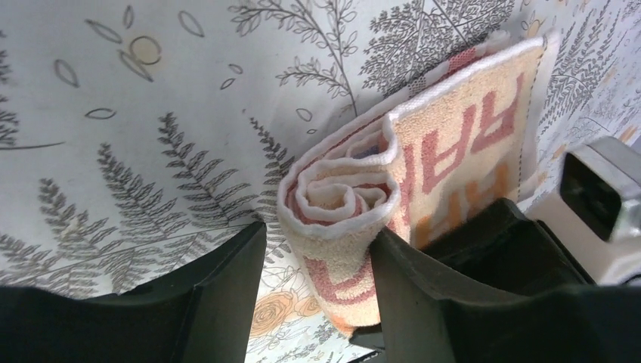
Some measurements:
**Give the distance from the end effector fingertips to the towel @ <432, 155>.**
about 0.070m

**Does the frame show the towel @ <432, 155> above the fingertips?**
yes

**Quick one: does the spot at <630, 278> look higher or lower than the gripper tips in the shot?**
lower

